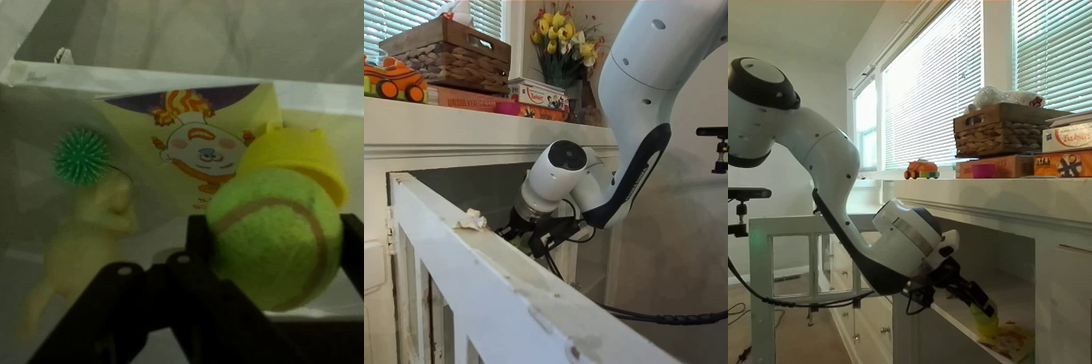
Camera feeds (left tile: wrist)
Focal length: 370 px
the green spiky ball at (81, 157) camera depth (centimetres): 24.0
the green spiky ball at (81, 157) width estimate (centimetres): 3.7
which farther the clown-face card at (204, 146) vs the yellow-green tennis ball at (274, 248): clown-face card
